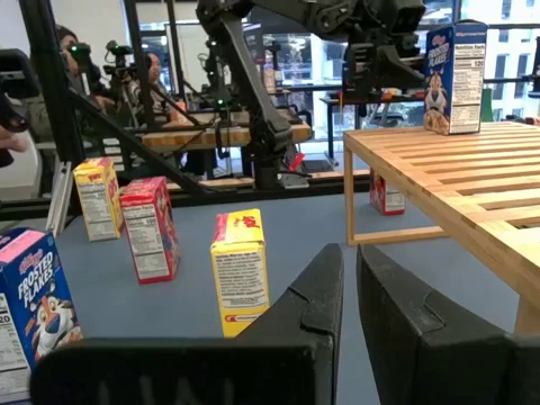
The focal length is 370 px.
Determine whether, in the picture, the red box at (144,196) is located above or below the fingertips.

above

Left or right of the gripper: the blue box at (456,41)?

right

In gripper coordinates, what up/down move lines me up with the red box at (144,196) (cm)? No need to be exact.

down: 9

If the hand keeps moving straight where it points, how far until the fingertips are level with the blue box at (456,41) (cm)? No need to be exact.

34

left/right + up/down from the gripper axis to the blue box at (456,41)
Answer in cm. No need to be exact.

right: 14, up: 8

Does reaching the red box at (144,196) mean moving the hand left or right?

left

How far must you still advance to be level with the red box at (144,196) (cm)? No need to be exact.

31

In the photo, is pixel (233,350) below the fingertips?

yes

